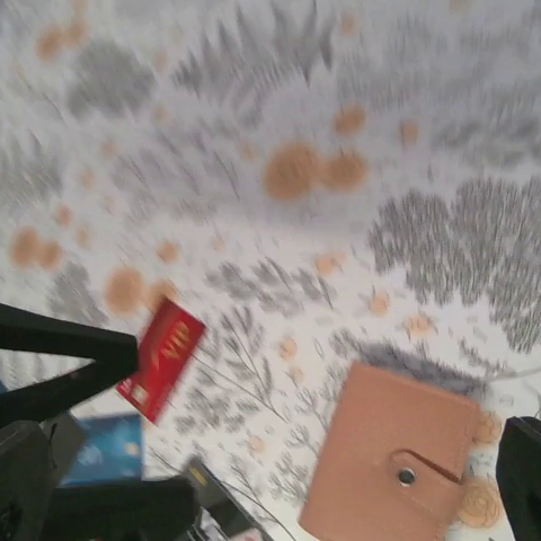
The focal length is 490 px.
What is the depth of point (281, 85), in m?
0.38
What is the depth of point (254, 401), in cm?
33.4
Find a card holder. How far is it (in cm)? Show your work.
Pixel: (384, 495)
Opposite edges: (324, 445), (462, 490)
Size in the image = √((462 - 324)² + (490 - 445)²) = 145 px
Physical size ≈ 7.9 cm
Depth = focal length × physical size / size in the image = 490 × 7.9 / 145 = 26.7 cm
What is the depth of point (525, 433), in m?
0.09
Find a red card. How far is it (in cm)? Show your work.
Pixel: (176, 329)
Opposite edges: (134, 406), (185, 311)
Size in the image = √((185 - 134)² + (406 - 311)²) = 108 px
Physical size ≈ 8.4 cm
Depth = focal length × physical size / size in the image = 490 × 8.4 / 108 = 38.1 cm
